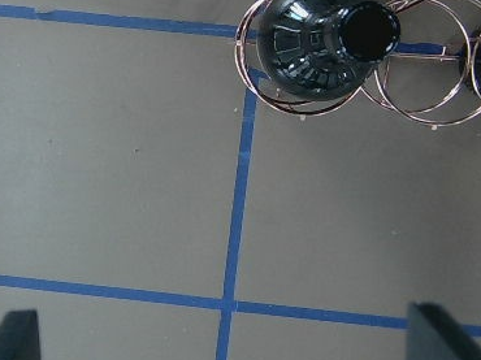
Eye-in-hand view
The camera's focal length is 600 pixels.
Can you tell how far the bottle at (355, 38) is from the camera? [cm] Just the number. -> 25
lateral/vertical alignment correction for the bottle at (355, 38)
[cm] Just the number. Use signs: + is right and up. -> (6, 7)
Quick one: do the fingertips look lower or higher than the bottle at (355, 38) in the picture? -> lower
